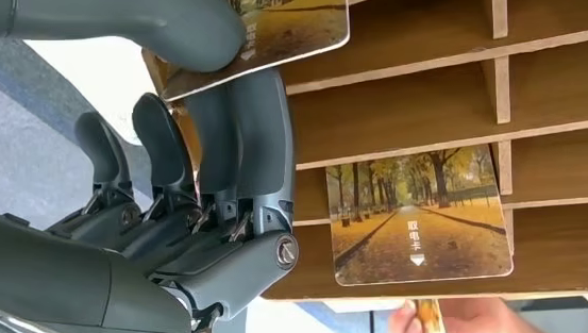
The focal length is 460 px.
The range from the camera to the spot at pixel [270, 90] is 12.9 centimetres.
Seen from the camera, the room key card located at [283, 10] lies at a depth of 12.3 centimetres.
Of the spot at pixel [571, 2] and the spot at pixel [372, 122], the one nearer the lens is the spot at pixel [571, 2].
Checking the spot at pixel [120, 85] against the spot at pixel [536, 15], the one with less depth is the spot at pixel [536, 15].
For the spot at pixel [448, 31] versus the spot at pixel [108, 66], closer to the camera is the spot at pixel [448, 31].
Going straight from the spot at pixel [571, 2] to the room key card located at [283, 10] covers 7.4 centimetres.
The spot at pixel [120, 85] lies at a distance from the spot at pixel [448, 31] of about 16.8 centimetres.
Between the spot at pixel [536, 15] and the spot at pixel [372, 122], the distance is 5.2 centimetres.
